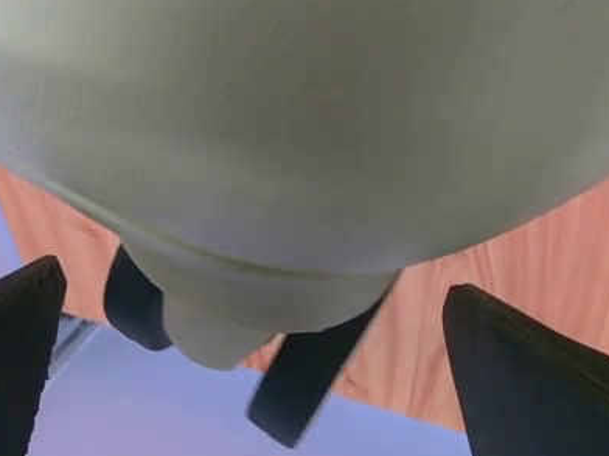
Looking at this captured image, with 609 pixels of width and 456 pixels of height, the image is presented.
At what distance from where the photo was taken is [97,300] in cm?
49.8

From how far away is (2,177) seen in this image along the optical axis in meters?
0.457

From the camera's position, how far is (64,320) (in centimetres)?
56.3

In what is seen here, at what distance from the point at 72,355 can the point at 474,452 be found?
0.483m

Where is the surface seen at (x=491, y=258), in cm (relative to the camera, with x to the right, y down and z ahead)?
(9.0, 1.4, 33.3)

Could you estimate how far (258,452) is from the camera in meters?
0.472

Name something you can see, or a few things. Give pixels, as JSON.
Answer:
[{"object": "small black-and-cream wheel", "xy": [292, 380]}]

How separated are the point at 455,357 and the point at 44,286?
91 millimetres

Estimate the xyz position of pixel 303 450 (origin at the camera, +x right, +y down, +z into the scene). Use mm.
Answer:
(-1, 153, 469)

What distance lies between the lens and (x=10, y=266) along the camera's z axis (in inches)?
19.93

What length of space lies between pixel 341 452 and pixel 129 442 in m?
0.154

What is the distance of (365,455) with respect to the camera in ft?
1.510

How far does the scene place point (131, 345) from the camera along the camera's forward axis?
22.01 inches

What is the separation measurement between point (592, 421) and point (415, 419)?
350 millimetres

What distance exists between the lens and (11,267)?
507 millimetres
